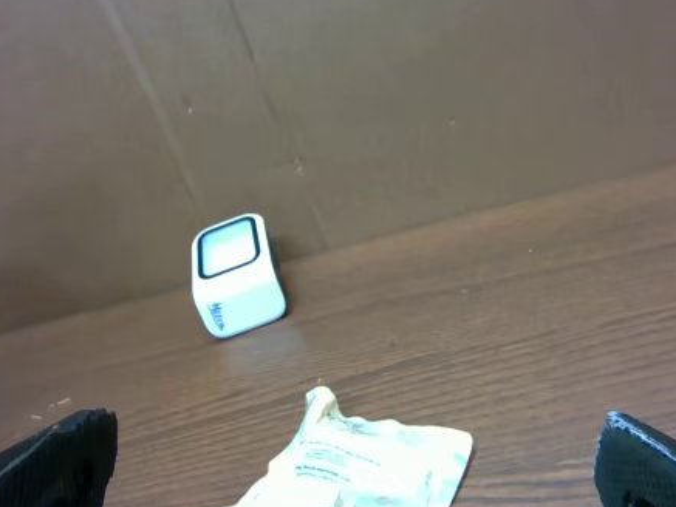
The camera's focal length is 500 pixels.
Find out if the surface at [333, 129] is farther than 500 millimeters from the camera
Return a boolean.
True
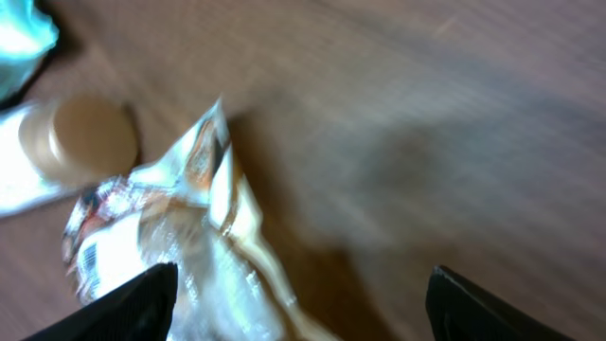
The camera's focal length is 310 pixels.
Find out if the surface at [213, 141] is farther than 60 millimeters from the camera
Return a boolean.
True
